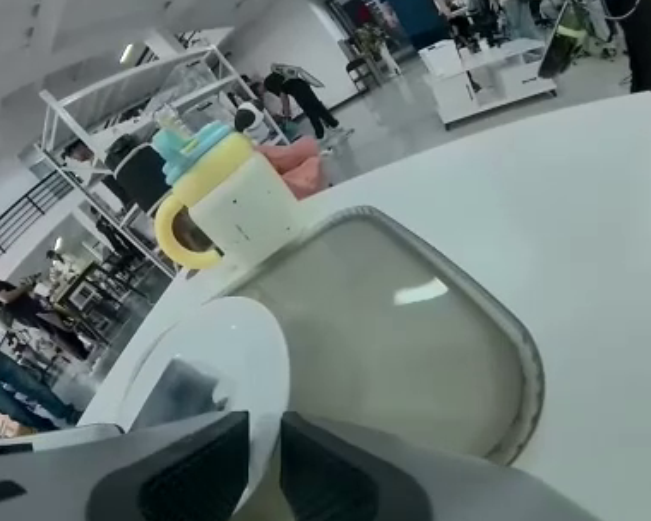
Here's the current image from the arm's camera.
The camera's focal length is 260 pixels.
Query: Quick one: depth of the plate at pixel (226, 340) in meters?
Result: 0.140
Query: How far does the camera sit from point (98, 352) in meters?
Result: 2.112
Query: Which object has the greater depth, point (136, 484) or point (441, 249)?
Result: point (441, 249)
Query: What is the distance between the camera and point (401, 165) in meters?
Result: 0.310
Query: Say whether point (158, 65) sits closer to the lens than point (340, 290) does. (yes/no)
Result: no
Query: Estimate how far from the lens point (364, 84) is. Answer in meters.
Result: 4.605
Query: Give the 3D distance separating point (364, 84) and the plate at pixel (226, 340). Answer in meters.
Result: 5.681
